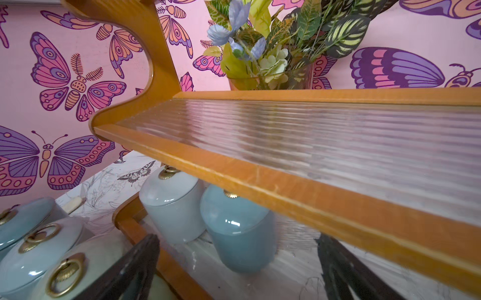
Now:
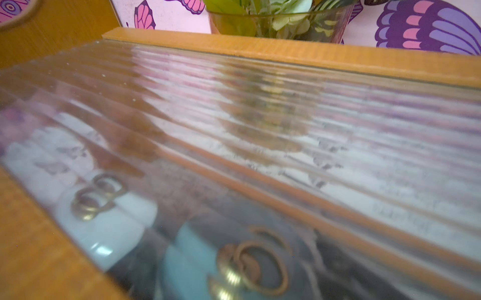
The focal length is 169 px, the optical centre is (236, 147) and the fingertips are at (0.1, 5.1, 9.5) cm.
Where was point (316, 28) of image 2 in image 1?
[294, 78]
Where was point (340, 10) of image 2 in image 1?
[305, 67]
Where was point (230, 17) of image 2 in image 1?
[241, 79]
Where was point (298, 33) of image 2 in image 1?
[282, 82]
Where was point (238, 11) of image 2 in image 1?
[245, 76]
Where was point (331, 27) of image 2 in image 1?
[302, 77]
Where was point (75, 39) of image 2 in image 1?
[161, 99]
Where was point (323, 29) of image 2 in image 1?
[298, 78]
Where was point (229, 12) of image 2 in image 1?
[240, 77]
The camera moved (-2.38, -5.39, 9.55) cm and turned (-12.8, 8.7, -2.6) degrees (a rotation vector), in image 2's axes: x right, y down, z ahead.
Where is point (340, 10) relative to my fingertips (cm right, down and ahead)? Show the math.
Match in image 1: (305, 67)
Lens distortion: small
Corrected for the turn = (305, 67) rotated by (12.8, -8.7, 2.6) degrees = (289, 24)
Disparity in x = 289 − 340 = -51 px
Pixels from centre = 289 − 236 = 53 px
Depth = (focal length × move right − pixels from centre × move ahead) ÷ disparity = (169 × (-2.38) − 53 × 9.55) ÷ (-51) = (-402.22 − 506.15) ÷ (-51) = -908.37 ÷ (-51) = 17.8 cm
Right of the camera ≈ 11.0 cm
Down from the camera ≈ -13.6 cm
Offset = (right, down, depth) − fingertips = (11.0, -13.6, 17.8) − (0.1, 5.1, 9.5) = (10.9, -18.7, 8.3) cm
Between the fingers? no
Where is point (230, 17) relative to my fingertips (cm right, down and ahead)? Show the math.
Match in image 1: (241, 79)
Lens distortion: small
Corrected for the turn = (241, 79) rotated by (12.8, -8.7, 2.6) degrees = (219, 29)
Disparity in y = 29 − 17 = 12 px
Pixels from centre = 29 − 147 = -118 px
Depth = (focal length × move down − pixels from centre × move ahead) ÷ disparity = (169 × (-5.39) − (-118) × 9.55) ÷ 12 = (-910.91 − (-1126.9)) ÷ 12 = 215.99 ÷ 12 = 18.0 cm
Right of the camera ≈ -0.6 cm
Down from the camera ≈ -13.0 cm
Offset = (right, down, depth) − fingertips = (-0.6, -13.0, 18.0) − (0.1, 5.1, 9.5) = (-0.7, -18.1, 8.5) cm
Between the fingers? no
